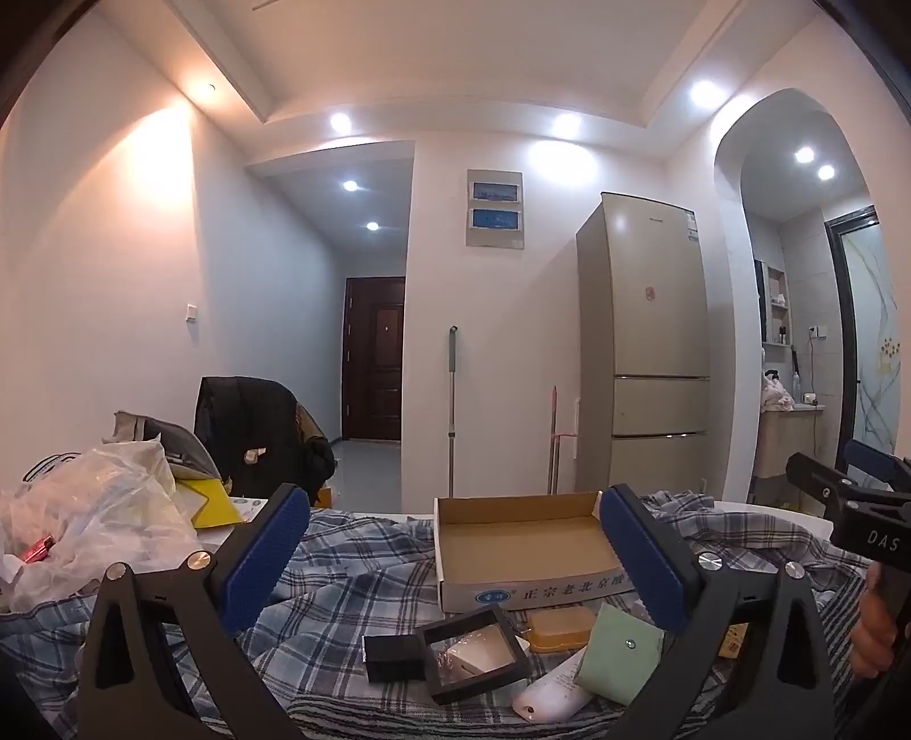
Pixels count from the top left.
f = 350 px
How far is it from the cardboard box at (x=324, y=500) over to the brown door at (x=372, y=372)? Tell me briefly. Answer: The distance is about 246.5 cm.
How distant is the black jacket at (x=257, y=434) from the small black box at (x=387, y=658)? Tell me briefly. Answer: I get 137.5 cm.
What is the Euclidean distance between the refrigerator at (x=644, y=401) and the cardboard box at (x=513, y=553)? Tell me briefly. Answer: Around 117.4 cm.
